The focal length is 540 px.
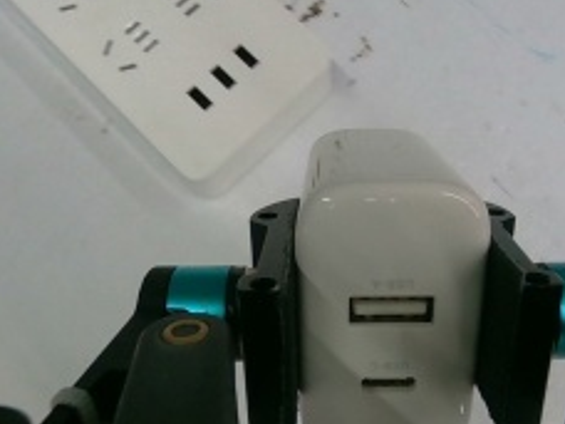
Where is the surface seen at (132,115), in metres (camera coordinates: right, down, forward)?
(-0.064, -0.042, 0.243)

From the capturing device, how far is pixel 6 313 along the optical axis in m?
0.255

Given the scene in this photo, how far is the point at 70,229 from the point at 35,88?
0.076 m

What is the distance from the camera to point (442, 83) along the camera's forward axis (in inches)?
10.43

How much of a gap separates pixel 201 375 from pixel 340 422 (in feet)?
0.146

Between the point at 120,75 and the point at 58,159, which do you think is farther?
the point at 58,159

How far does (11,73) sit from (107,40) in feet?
0.217

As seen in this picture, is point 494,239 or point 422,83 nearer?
point 494,239

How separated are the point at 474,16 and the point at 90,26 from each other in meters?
0.185

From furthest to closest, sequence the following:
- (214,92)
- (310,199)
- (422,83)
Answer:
(422,83), (214,92), (310,199)

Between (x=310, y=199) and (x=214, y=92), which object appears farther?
(x=214, y=92)

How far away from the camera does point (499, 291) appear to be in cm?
8.6

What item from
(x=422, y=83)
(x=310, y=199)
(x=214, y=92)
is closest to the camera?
(x=310, y=199)

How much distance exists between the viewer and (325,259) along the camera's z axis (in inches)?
3.57

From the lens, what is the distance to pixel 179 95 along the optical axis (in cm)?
24.3

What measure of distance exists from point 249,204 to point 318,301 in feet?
0.550

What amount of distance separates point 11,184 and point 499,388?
0.826 feet

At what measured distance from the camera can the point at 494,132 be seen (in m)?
0.256

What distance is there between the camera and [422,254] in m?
0.089

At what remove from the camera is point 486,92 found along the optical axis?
0.859 feet

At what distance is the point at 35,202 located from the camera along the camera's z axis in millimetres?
267

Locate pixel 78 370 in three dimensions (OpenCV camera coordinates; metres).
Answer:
(-0.092, 0.072, 0.246)

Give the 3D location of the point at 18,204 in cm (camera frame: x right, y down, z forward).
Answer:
(-12.5, -0.3, 26.8)
